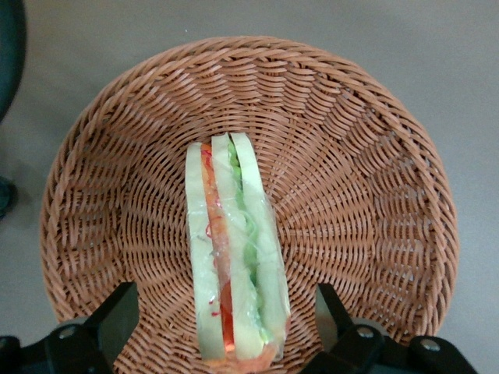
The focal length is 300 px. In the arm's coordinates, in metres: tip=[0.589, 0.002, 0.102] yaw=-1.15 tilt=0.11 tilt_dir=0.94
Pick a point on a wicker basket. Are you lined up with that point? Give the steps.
Wicker basket: at (366, 156)
Going straight down, the gripper lands at: (229, 287)
Gap right in the picture ≈ 0.097 m
Gap up in the picture ≈ 0.072 m
Picture right, in the arm's axes = (cos(yaw), sin(yaw)) = (cos(-1.15), sin(-1.15)) = (0.408, -0.913)
Picture up, in the arm's axes = (-sin(yaw), cos(yaw)) = (0.913, 0.408)
Move = gap right · picture right + gap up · picture up = 0.097 · (0.408, -0.913) + 0.072 · (0.913, 0.408) = (0.105, -0.059) m
Target = tip + move = (0.589, 0.002) + (0.105, -0.059) = (0.694, -0.057) m
Distance to move = √(0.105² + (-0.059)²) = 0.120 m
Lined up (within 0.02 m)? 0.120 ≥ 0.02, so no
